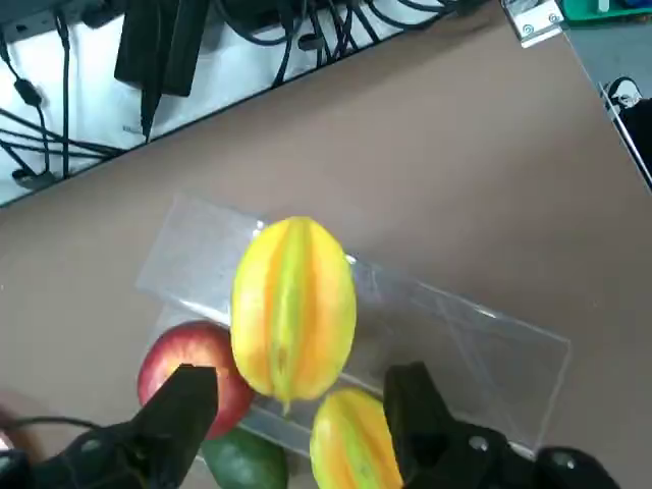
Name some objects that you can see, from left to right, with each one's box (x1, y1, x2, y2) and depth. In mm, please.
1. black power adapter: [114, 0, 209, 138], 387 mm
2. red apple: [138, 321, 254, 439], 256 mm
3. clear plastic container: [138, 197, 570, 454], 256 mm
4. green avocado: [202, 428, 288, 489], 319 mm
5. yellow star fruit: [230, 217, 357, 412], 199 mm

